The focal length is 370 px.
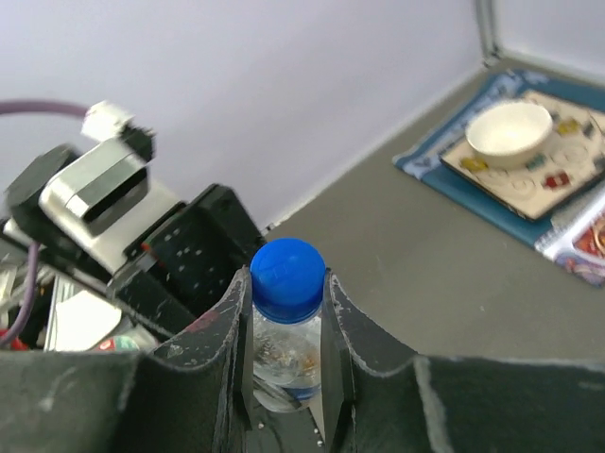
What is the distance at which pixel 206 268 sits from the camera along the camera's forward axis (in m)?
0.236

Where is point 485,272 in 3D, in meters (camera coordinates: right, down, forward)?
(0.266, 0.062, 0.535)

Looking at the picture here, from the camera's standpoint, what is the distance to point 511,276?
1.686ft

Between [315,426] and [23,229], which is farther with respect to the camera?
[315,426]

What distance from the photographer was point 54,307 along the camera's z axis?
1057mm

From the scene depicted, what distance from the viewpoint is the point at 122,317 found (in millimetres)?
865

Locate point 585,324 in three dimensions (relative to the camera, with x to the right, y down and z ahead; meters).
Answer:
(0.342, 0.114, 0.442)

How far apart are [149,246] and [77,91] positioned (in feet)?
1.718

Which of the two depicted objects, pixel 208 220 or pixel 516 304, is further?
pixel 516 304

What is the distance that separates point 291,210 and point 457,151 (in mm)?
357

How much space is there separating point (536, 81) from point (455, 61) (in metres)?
0.192

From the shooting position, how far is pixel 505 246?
0.543 metres

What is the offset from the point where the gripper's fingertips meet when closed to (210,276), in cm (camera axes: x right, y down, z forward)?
(-5.6, 1.0, 9.0)

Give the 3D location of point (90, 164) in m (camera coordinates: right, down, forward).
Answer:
(-0.102, -0.031, 0.176)

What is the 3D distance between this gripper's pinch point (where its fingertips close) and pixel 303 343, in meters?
0.045

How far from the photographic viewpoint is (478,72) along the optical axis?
79.5 cm

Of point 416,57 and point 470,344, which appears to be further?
point 416,57

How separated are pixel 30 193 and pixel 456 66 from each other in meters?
0.870

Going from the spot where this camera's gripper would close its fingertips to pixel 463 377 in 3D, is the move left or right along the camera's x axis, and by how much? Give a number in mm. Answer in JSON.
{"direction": "right", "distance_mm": 18}

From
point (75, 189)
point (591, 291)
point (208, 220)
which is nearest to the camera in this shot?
point (75, 189)

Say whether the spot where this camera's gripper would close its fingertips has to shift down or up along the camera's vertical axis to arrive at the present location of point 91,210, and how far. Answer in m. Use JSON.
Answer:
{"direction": "up", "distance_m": 0.029}

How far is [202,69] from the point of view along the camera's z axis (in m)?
0.640

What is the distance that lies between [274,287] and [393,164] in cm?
66.0

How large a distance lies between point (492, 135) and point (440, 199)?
5.27 inches

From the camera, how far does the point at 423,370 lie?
0.128 feet

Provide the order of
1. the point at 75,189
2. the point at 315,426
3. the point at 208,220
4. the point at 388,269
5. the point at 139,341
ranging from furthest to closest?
the point at 139,341, the point at 388,269, the point at 315,426, the point at 208,220, the point at 75,189

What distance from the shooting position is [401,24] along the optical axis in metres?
0.728
